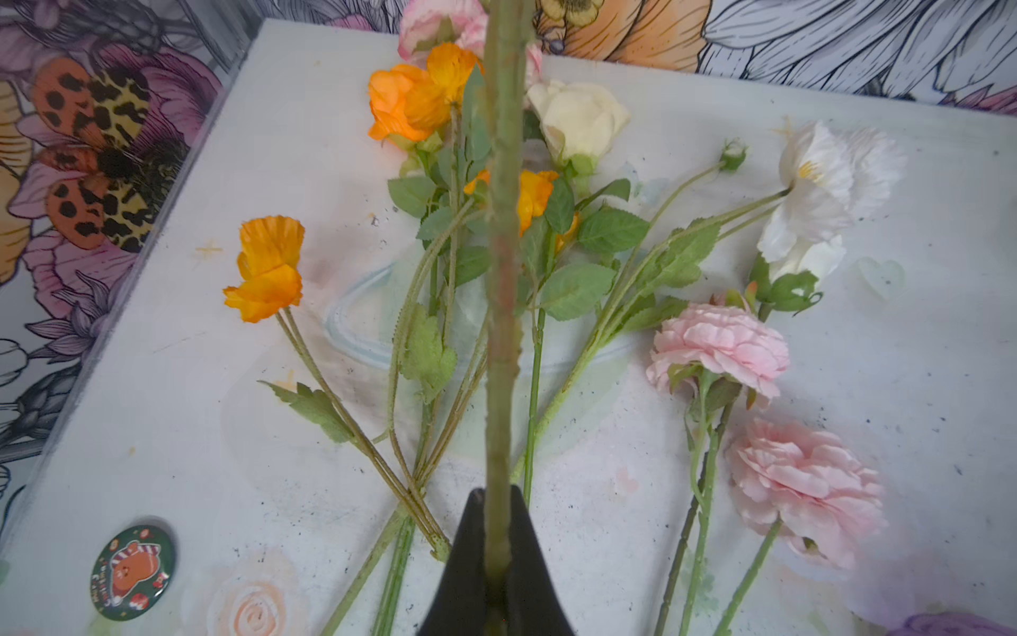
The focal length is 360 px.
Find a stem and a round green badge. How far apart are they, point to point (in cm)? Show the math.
Stem: pixel (736, 599), depth: about 21.9 cm
Round green badge: pixel (135, 564), depth: about 23.1 cm
Gap across the image: about 38.2 cm
Depth gap = 23.1 - 21.9 = 1.2 cm
Total distance = sqrt(gap across the image^2 + depth gap^2) = sqrt(38.2^2 + 1.2^2) = 38.2 cm
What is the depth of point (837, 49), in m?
0.321
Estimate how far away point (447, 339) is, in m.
0.249
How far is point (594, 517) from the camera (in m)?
0.236
